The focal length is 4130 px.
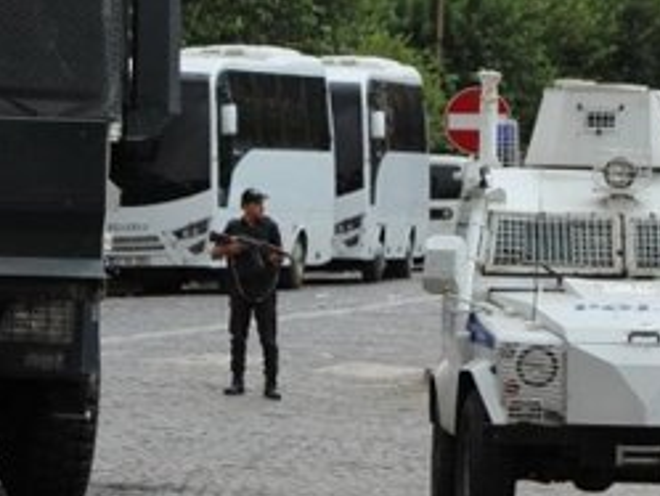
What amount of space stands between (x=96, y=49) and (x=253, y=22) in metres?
59.1

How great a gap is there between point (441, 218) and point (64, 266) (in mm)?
57930

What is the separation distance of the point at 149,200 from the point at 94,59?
36254 mm

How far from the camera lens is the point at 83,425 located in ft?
64.5

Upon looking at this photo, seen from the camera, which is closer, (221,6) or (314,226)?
(314,226)

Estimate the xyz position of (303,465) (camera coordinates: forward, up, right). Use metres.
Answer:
(26.12, -1.37, -0.17)

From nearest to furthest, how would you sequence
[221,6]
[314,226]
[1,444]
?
[1,444]
[314,226]
[221,6]

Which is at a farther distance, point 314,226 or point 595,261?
point 314,226

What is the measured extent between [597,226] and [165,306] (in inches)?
1195

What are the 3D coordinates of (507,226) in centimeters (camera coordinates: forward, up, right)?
(2154, 11, 92)

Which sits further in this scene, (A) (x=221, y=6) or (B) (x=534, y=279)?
(A) (x=221, y=6)

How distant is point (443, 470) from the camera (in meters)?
21.1

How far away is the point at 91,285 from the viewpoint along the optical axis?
754 inches

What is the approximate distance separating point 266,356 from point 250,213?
128 cm

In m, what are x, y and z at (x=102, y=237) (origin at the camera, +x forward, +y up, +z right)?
(19.10, 0.05, -1.05)

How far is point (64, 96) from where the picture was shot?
19240mm

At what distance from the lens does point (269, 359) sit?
3387 cm

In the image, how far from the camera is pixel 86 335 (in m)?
19.2

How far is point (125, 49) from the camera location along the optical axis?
1956cm

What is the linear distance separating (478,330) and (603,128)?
9.81 feet

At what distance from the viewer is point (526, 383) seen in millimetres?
19874

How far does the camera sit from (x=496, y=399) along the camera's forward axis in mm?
19949

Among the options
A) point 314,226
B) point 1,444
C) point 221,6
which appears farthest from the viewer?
point 221,6
